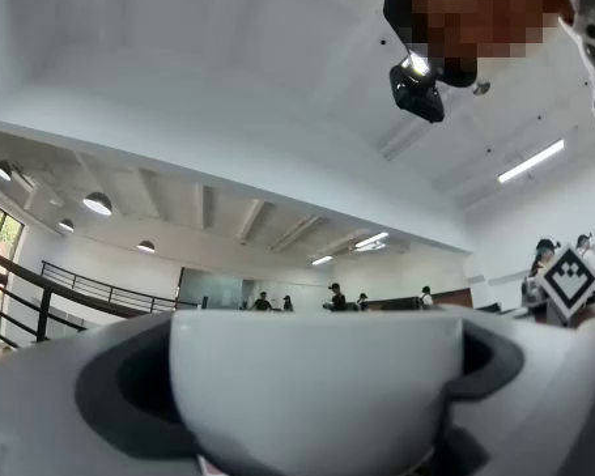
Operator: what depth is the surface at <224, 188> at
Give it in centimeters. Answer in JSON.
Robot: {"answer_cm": 188.0}
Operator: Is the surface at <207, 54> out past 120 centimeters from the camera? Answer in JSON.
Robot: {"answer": true}
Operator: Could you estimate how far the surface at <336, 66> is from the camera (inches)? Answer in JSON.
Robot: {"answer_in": 73.9}
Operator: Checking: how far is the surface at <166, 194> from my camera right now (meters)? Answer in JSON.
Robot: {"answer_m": 4.907}
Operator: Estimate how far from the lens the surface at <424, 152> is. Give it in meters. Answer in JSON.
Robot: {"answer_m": 2.841}
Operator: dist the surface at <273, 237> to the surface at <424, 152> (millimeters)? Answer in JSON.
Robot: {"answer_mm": 5443}
